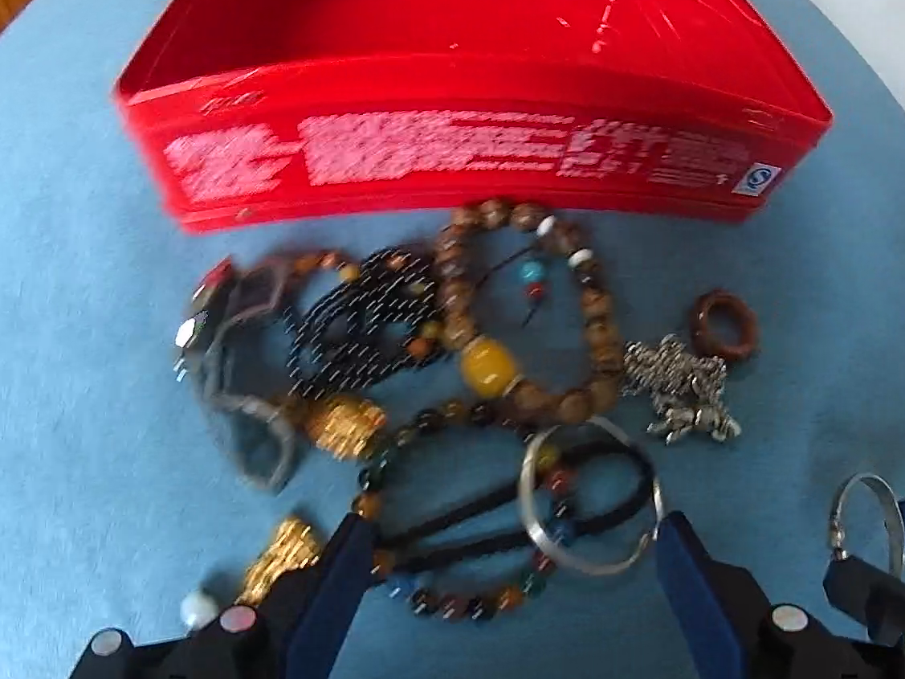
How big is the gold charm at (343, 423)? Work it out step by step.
Actual size ≈ 1.8 cm
Edges: (327, 451), (359, 397)
Apparent size = √((359 - 327)² + (451 - 397)²) = 63 px
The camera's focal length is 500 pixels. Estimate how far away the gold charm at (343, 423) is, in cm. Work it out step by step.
Distance = focal length · actual size / apparent size = 500 · 1.8 / 63 = 14.3 cm
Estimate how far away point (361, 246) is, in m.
0.160
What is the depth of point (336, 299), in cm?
14.3
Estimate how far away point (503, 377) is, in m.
0.141
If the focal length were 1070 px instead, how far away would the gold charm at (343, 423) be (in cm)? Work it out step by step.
Distance = focal length · actual size / apparent size = 1070 · 1.8 / 63 = 30.6 cm
